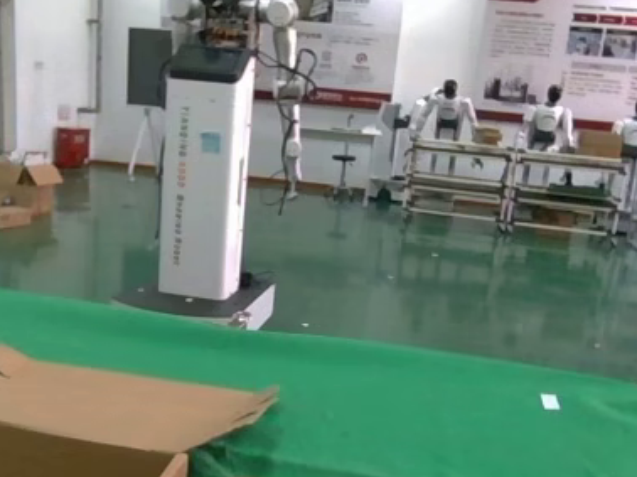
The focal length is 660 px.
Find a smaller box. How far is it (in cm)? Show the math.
Position in the image: (597, 144)
Edge pixels: (578, 144), (620, 144)
Size in the image = 620 - 578 = 42 px
Real size ~ 34.6 cm
Depth = focal length * real size / size in the image = 660 * 34.6 / 42 = 543.7 cm
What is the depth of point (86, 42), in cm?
671.9
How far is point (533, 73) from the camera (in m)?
6.13
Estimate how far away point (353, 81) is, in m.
6.39
